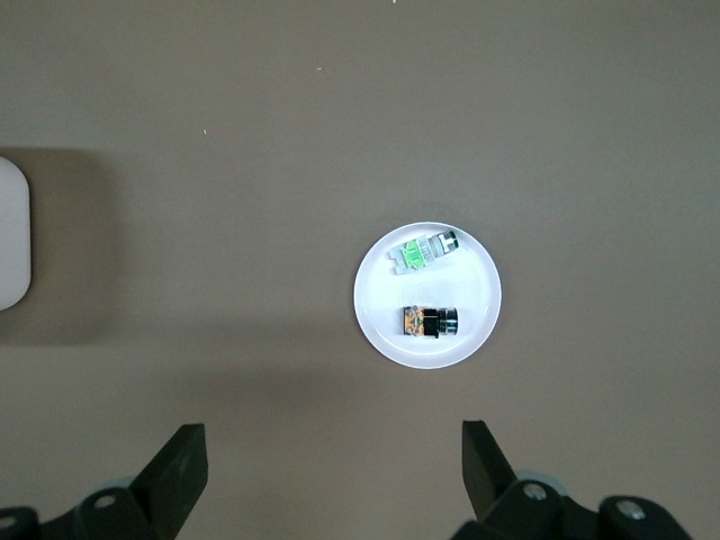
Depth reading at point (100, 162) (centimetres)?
55.6

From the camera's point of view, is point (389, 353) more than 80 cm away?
no

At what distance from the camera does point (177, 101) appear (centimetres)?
55.2

